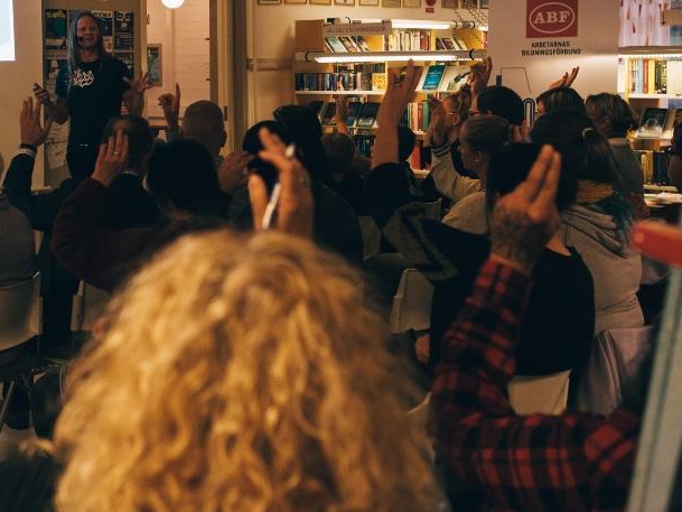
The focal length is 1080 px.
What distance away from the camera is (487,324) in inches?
62.2

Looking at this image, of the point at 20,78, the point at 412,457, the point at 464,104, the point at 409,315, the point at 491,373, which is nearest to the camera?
the point at 412,457

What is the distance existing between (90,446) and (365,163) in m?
4.89

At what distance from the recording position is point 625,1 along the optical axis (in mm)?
13313

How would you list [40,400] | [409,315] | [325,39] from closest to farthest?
[40,400] → [409,315] → [325,39]

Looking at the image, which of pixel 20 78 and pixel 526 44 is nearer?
pixel 526 44

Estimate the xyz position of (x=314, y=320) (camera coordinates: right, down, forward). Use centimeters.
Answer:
(-2, 6, 94)

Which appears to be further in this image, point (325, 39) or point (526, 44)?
point (325, 39)

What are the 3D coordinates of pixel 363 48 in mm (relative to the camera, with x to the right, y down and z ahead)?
(206, -1907, 9900)

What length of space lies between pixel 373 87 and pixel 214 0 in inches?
64.8

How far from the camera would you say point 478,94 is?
17.3 ft

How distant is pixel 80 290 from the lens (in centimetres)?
388

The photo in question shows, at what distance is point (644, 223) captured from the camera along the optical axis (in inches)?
40.7

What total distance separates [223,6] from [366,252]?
221 inches

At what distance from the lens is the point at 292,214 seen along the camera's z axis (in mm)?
1461

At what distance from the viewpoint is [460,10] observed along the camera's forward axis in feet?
39.7

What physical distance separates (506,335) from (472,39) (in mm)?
9108

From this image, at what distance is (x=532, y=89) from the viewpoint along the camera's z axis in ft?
21.2

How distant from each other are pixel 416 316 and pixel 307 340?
10.6 feet

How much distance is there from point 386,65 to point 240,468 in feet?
29.3

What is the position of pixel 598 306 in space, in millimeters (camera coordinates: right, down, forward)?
(700, 137, 2970)

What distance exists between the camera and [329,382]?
93 cm
